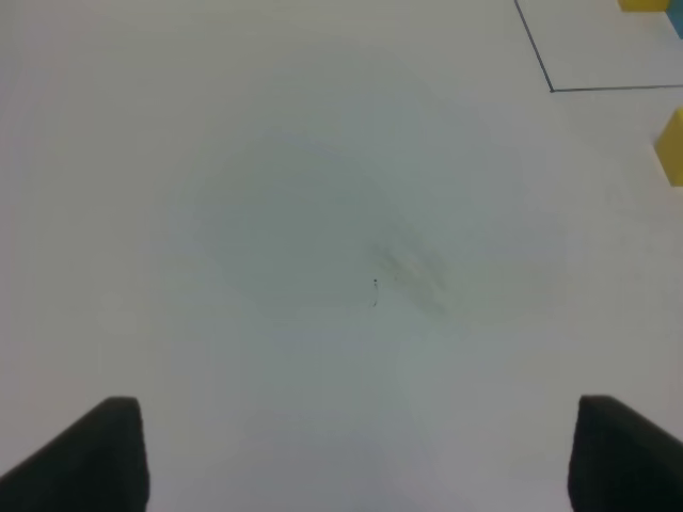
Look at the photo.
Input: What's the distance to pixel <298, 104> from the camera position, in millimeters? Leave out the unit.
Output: 505
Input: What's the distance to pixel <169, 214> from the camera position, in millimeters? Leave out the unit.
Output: 441
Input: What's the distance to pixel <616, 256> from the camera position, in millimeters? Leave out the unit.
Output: 436
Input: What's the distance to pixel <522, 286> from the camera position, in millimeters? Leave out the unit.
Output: 421
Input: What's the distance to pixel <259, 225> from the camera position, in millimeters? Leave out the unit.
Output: 439
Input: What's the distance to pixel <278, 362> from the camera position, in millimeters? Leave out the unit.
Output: 385
